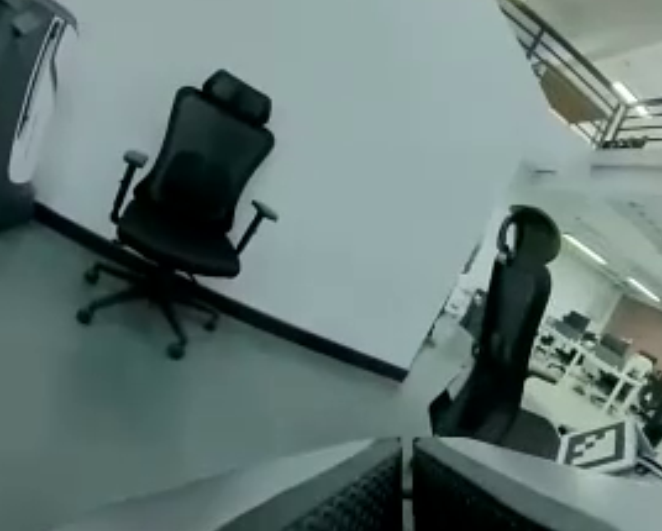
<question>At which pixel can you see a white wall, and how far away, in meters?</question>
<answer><268, 1>, 1.69 m</answer>
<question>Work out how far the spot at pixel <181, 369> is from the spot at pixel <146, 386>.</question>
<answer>Taking depth into account, the spot at pixel <181, 369> and the spot at pixel <146, 386> are 0.20 m apart.</answer>
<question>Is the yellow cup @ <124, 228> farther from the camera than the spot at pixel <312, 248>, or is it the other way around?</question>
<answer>I can't answer that: there isn't a yellow cup in the photo.</answer>
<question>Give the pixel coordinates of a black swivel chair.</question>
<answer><188, 198></answer>
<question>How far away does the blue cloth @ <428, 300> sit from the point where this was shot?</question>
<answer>I don't see the blue cloth anywhere in the frame.</answer>
